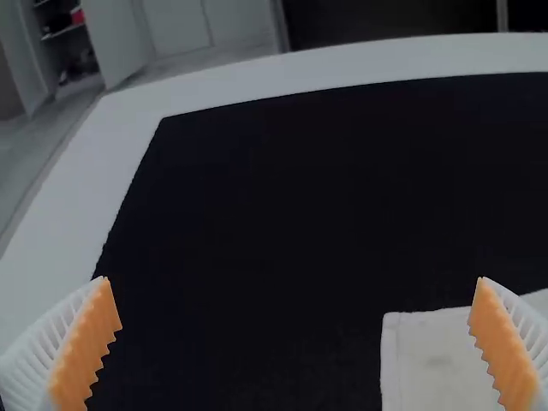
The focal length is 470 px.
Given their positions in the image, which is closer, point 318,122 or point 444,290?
point 444,290

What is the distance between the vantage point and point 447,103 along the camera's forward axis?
24.64 inches

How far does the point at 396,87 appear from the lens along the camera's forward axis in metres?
0.688

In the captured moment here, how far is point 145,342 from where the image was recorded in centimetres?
38.0

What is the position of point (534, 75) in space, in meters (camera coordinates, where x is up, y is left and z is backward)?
(0.234, -0.400, -0.673)

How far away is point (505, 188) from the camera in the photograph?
46.0 centimetres

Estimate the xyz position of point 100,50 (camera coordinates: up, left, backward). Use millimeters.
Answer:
(1148, 1396, -2866)

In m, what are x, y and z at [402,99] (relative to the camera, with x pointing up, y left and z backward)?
(0.165, -0.150, -0.652)

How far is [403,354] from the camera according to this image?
1.089 ft

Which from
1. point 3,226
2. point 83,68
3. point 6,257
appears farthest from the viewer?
point 83,68

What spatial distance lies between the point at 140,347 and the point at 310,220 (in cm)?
21.0

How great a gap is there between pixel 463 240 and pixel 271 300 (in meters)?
0.184

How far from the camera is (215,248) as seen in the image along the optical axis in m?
0.464

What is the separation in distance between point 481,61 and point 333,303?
590mm

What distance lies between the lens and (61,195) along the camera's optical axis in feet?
2.024

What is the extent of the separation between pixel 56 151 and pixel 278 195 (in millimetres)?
2648

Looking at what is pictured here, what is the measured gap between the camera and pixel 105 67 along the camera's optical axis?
2.945 m

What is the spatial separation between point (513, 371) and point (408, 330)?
0.865 feet

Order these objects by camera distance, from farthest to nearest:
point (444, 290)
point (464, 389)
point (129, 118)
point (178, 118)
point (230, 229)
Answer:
point (129, 118) → point (178, 118) → point (230, 229) → point (444, 290) → point (464, 389)

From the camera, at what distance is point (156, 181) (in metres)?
0.587

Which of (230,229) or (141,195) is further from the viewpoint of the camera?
(141,195)

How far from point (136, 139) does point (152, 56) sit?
299.7 cm

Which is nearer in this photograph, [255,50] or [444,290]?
[444,290]
